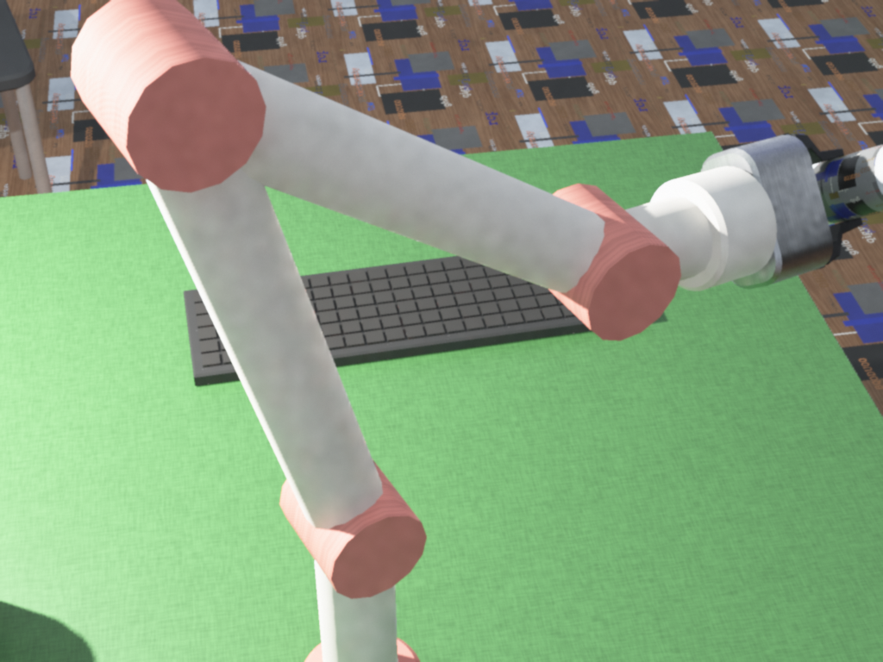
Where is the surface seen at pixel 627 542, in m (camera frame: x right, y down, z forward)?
(0.150, 0.171, 1.157)

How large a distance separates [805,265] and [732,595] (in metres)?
0.312

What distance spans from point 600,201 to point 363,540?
0.250 m

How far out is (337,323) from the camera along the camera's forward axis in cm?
134.6

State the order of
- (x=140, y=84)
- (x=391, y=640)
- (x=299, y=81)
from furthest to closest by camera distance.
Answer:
(x=299, y=81), (x=391, y=640), (x=140, y=84)

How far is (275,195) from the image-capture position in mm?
1541

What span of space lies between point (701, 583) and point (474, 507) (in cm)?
19.5

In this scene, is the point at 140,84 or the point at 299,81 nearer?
the point at 140,84

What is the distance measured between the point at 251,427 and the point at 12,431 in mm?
209

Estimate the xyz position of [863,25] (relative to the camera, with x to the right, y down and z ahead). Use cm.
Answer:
(109.1, -79.0, 370.0)

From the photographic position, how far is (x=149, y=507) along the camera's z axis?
118.7cm

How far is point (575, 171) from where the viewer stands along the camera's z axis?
157.6 cm

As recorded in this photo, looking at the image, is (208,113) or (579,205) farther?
(579,205)

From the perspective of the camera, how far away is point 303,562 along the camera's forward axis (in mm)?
1141

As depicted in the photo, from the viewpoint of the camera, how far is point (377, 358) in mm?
1326

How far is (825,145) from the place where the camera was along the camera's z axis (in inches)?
128.16

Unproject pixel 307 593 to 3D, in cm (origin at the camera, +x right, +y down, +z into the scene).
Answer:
(-10.5, 20.5, 111.7)

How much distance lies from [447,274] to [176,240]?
706mm

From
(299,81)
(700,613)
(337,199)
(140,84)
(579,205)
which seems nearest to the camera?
(140,84)

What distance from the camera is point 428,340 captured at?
133.2cm

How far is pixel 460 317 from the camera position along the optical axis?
1.358m

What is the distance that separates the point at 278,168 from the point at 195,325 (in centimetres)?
68.0
